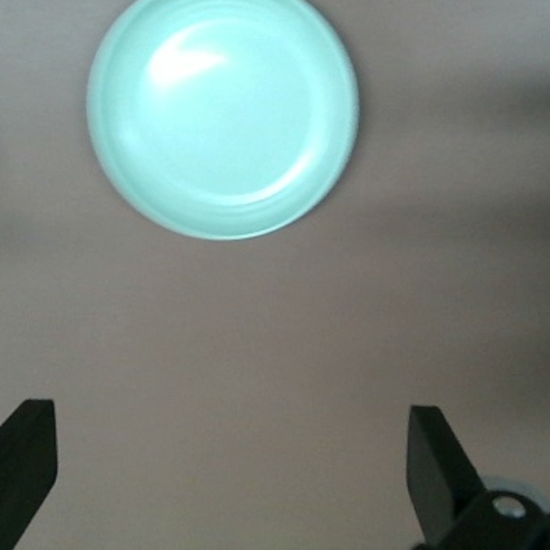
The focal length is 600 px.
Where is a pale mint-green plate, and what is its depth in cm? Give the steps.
Pixel: (223, 93)
Endpoints: (88, 106), (357, 106)
Apparent size = 357 − 88 = 269 px
Real size ≈ 20.3 cm
Depth = focal length × real size / apparent size = 600 × 20.3 / 269 = 45.3 cm
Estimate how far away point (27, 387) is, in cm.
54.8
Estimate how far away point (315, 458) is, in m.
0.550
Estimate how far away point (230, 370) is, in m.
0.532
